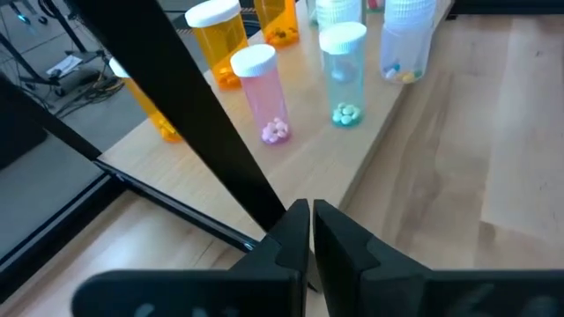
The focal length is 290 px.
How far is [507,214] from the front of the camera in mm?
178

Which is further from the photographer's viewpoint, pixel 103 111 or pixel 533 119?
pixel 103 111

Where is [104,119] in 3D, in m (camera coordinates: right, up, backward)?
(-1.269, 0.295, -1.995)

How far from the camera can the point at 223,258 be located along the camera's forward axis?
0.643 feet

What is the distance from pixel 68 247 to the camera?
9.05 inches

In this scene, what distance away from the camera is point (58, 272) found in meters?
0.215

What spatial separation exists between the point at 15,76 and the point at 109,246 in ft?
9.612

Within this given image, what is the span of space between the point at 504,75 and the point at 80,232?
41.1 centimetres

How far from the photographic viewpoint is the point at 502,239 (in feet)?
0.552

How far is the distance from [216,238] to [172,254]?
34 millimetres

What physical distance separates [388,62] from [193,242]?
21.4 centimetres

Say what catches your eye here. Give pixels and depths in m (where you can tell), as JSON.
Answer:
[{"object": "pink bottle", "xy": [263, 92]}, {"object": "bluish bottle", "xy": [343, 71], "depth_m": 0.192}]

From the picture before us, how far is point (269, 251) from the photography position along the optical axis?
65 mm

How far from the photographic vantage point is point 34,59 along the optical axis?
8.781 ft

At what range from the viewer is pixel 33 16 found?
120.48 inches

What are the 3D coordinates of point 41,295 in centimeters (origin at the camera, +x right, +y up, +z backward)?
(-17.5, -9.7, -20.4)

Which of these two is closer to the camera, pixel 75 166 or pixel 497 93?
pixel 497 93

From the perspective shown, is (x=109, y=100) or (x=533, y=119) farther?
(x=109, y=100)
